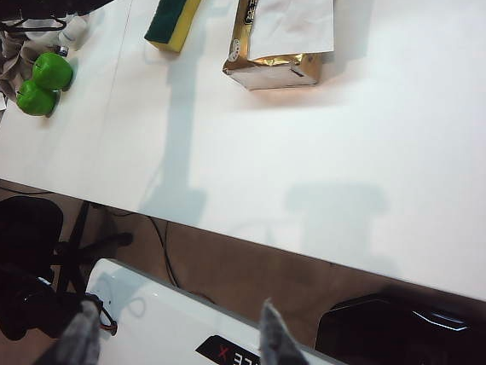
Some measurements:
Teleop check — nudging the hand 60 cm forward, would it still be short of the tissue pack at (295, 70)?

no

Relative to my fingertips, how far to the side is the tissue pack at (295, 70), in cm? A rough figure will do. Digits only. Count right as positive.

+8

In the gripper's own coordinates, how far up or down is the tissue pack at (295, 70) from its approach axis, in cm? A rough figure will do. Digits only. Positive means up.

-5

